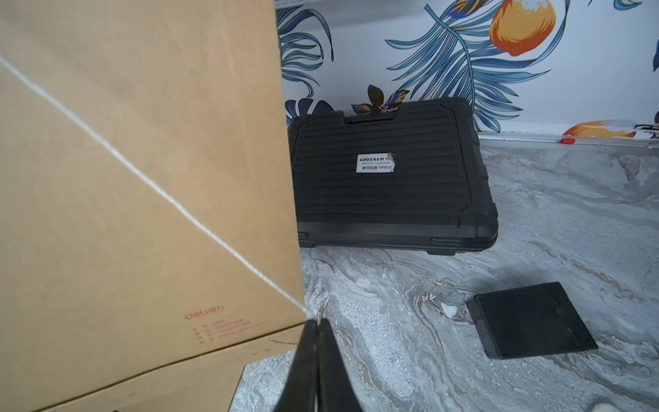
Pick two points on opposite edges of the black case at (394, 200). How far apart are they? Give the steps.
Real span ≈ 26.1 cm
Opposite edges: (384, 113), (400, 248)
Span in pixels = √((400 − 384)² + (248 − 113)²) = 136 px
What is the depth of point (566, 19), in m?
0.322
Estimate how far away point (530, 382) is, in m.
0.291
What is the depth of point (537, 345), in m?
0.273
